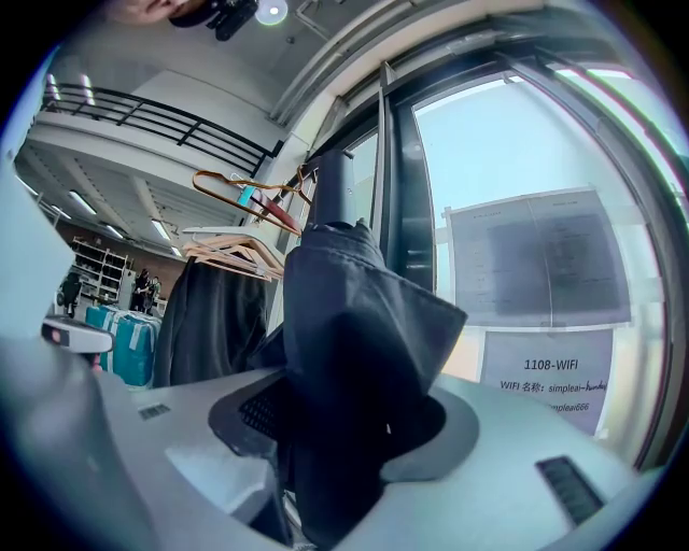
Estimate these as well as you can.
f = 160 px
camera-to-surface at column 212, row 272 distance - 0.56 m
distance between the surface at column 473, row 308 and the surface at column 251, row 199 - 0.55 m
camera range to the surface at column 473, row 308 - 0.30 m
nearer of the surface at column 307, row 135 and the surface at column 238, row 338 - the surface at column 238, row 338
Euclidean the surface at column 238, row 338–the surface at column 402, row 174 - 1.02 m
